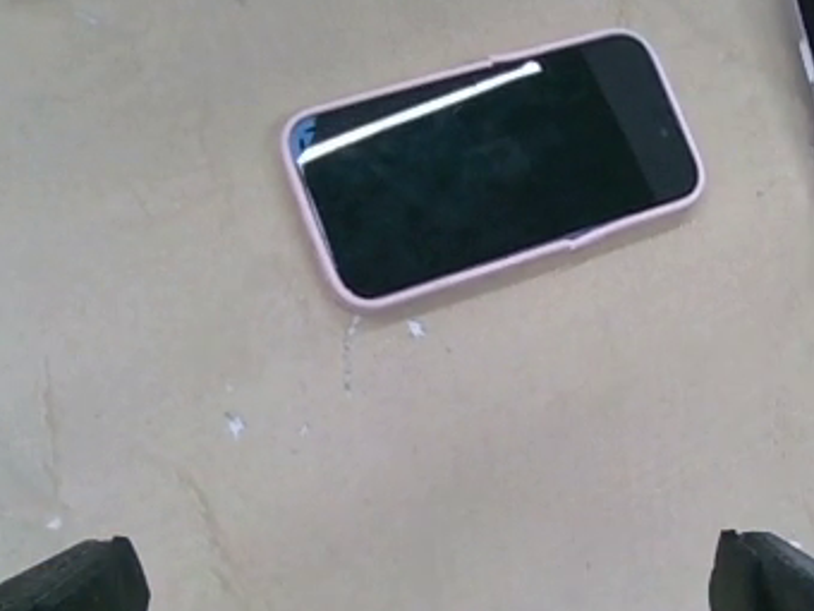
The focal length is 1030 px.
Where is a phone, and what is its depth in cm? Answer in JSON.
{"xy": [494, 164], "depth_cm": 37.1}
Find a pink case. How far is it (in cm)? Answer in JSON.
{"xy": [585, 240], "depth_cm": 37.6}
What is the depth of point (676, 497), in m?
0.379
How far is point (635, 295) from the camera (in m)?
0.389
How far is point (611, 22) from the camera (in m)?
0.407
